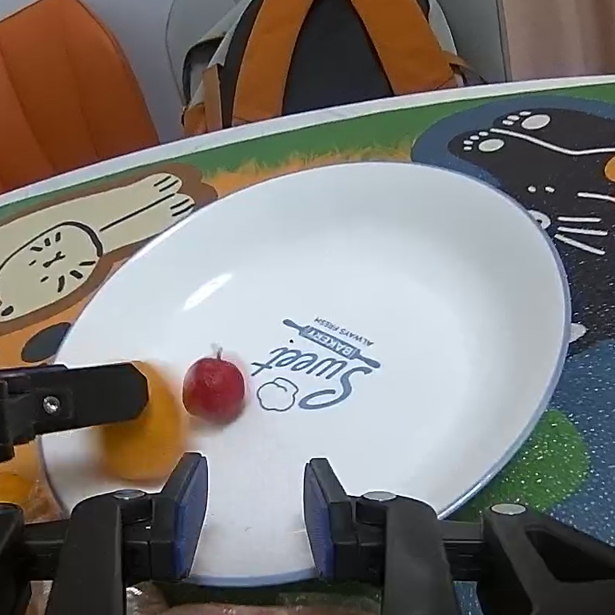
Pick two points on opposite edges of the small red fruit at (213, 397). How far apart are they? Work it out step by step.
Physical span ≈ 2.6 cm
Endpoints: (213, 356), (213, 421)
Span in the image = 421 - 356 = 65 px
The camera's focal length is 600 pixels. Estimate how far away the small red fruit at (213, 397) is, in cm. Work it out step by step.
Depth = focal length · physical span / span in the image = 600 · 2.6 / 65 = 24.0 cm
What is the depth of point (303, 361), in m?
0.24
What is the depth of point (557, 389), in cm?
19.6
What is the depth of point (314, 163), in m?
0.38
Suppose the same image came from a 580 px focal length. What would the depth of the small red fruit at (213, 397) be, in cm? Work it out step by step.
Depth = focal length · physical span / span in the image = 580 · 2.6 / 65 = 23.2 cm
